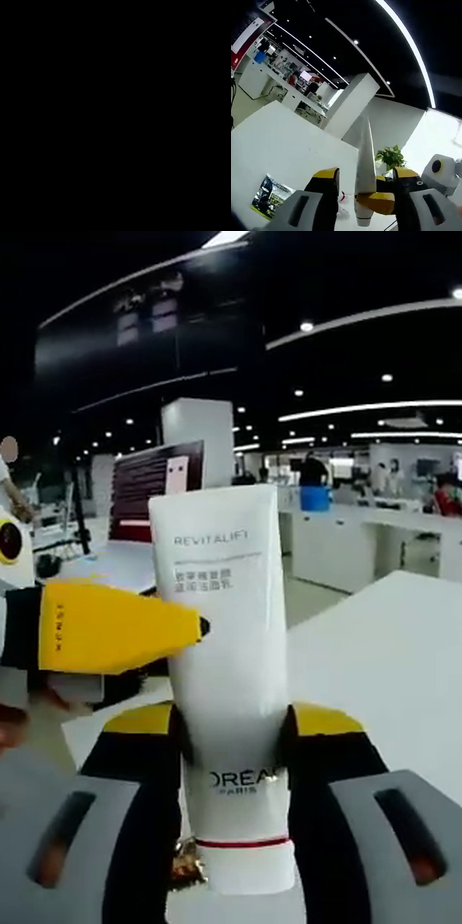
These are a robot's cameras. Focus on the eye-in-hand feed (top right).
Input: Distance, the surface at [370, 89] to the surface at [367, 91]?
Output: About 0.16 m
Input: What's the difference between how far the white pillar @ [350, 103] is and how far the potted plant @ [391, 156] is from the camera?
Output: About 2.01 m
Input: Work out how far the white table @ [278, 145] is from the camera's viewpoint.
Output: About 0.41 m
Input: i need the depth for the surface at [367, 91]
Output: About 3.06 m
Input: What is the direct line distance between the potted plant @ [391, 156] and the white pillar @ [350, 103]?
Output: About 2.20 m
